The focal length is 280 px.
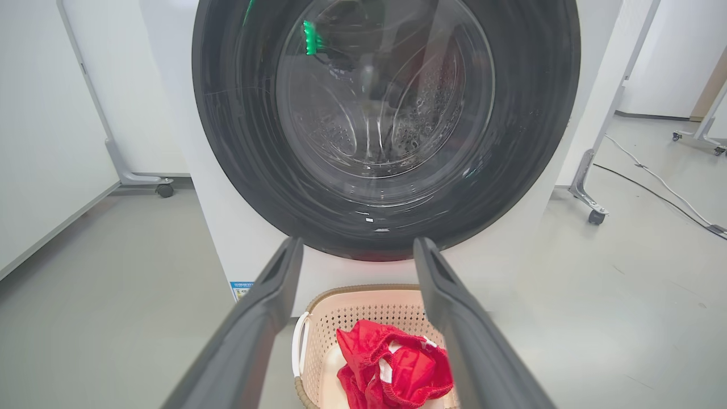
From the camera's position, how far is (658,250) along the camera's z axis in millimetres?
841

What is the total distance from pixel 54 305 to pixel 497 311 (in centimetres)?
101.2

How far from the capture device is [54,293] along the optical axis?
0.640m

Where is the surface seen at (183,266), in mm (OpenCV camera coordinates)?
(-472, 178, 739)

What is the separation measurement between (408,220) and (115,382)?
589 millimetres

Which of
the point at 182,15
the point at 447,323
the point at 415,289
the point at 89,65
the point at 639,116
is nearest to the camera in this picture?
the point at 447,323

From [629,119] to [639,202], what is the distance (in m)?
1.919

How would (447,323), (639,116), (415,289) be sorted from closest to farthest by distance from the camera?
(447,323)
(415,289)
(639,116)

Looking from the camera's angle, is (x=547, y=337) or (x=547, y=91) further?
(x=547, y=337)

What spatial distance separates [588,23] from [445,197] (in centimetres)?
27.4

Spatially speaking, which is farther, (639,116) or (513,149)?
(639,116)

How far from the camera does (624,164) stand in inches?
58.26

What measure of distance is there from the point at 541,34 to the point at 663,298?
2.613ft

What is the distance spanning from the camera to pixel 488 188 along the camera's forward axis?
40.0 cm

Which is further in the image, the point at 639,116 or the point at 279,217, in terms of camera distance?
the point at 639,116

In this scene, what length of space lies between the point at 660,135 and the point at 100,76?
3.288 m

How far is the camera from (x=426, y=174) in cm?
45.4

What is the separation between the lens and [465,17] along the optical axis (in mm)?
333

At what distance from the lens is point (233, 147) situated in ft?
1.190

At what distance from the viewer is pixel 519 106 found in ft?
1.165

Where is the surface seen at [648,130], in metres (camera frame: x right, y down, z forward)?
(2.232, -0.538, 2.108)

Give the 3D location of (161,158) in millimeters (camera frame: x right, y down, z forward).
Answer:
(-762, -154, 1055)

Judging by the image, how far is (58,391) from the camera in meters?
0.454
